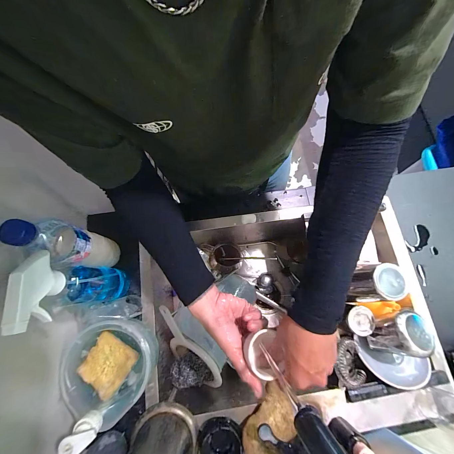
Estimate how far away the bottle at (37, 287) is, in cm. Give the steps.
Edge pixels: (36, 251), (24, 332)
True span ≈ 12.7 cm
Apparent span = √((36 − 24)² + (332 − 251)²) = 82 px
Focal length ≈ 220 px
Distance = focal length × true span ÷ apparent span = 220 × 12.7 ÷ 82 = 34.1 cm
